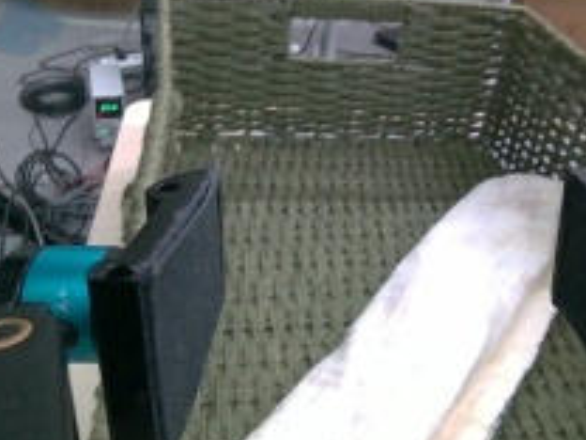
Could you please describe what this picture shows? A gripper with dark, flat jaws is positioned over a green woven basket that holds a folded whitish cloth, with cables and a small device with a green display in the background.
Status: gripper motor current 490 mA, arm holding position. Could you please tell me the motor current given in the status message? The gripper motor current is 490 mA.
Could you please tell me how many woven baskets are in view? There is one woven basket in view.
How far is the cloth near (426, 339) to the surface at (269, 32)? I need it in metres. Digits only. 0.242
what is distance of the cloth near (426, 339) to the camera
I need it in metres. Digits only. 0.286
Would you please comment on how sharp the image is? Slightly soft and low-resolution.
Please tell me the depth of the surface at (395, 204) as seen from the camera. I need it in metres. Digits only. 0.416
